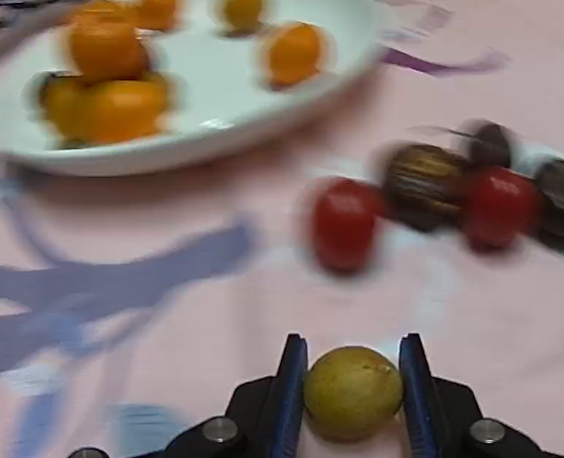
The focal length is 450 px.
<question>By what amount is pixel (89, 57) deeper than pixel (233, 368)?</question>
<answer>Pixel (89, 57) sits 4.6 cm further back.</answer>
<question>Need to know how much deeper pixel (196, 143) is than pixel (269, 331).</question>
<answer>Around 2.3 cm, I think.</answer>
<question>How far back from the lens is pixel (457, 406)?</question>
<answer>The camera is 8.4 cm from pixel (457, 406).</answer>
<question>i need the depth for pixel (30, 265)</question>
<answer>I'd estimate 18.2 cm.</answer>
